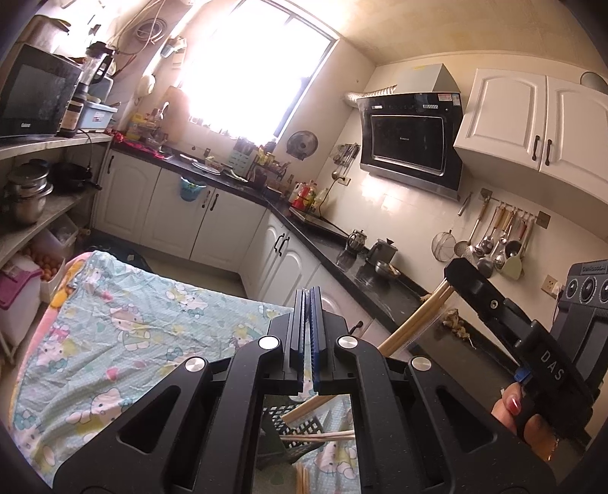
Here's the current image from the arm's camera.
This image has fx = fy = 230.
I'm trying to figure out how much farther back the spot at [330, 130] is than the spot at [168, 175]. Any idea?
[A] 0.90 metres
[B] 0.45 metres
[A]
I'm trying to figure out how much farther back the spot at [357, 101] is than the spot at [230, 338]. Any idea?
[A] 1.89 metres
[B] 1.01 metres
[B]
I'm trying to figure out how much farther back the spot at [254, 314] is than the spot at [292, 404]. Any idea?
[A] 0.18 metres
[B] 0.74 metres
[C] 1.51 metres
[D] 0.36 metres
[D]
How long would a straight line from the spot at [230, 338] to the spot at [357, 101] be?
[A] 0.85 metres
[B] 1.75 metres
[B]
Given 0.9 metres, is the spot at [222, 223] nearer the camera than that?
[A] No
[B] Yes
[A]
